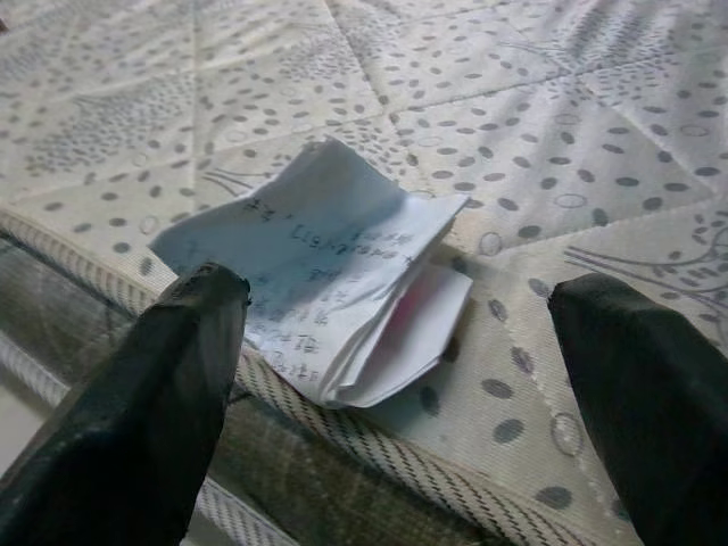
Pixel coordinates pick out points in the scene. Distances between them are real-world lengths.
Give me the direct distance from pixel x=356, y=485 to pixel x=372, y=485. 0.5 cm.
Estimate the true distance between pixel x=160, y=249 and pixel x=559, y=152. 16.2 cm.
What's the depth to pixel x=106, y=365? 6.4 cm.
Say how far pixel x=333, y=266 is from pixel x=266, y=311. 2.8 cm.
Tell me the distance from the camera to pixel x=559, y=152. 19.7 cm.
Estimate depth: pixel x=266, y=311. 15.5 cm.
What is the depth value of pixel x=372, y=485? 12.6 cm.
What's the camera's distance to pixel x=333, y=266? 14.8 cm.
